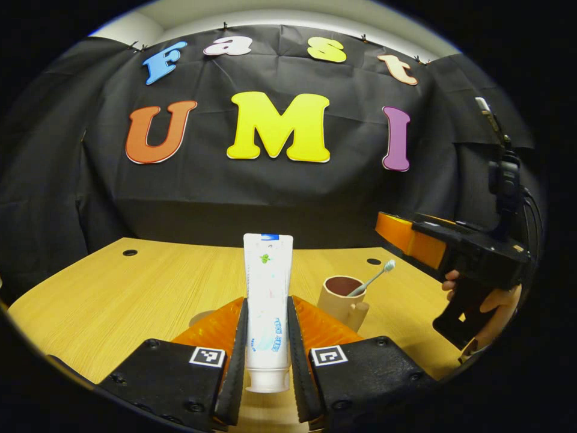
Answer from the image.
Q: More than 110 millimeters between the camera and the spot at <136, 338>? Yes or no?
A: Yes
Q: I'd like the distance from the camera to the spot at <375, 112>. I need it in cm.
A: 60.7 centimeters
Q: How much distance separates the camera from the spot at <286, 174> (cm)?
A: 62.8 centimeters
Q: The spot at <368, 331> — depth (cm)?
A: 28.8 centimeters
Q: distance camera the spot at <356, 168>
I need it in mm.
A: 658 millimeters
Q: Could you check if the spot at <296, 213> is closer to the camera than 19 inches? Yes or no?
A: No
